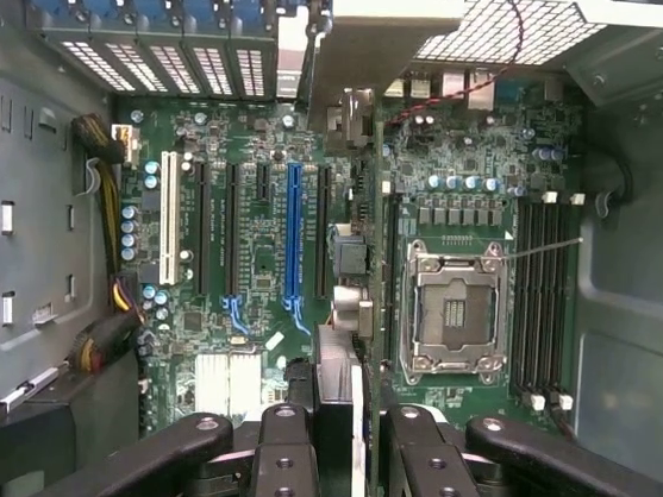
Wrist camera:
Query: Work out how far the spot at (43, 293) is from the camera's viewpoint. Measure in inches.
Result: 8.7
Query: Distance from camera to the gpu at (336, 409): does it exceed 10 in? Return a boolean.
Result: false
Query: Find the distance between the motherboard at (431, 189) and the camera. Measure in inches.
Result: 13.0
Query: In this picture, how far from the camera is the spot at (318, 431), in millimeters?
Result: 115
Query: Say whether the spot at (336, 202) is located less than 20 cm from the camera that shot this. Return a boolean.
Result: false
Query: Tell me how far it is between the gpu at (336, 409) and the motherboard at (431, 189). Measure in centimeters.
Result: 23.9
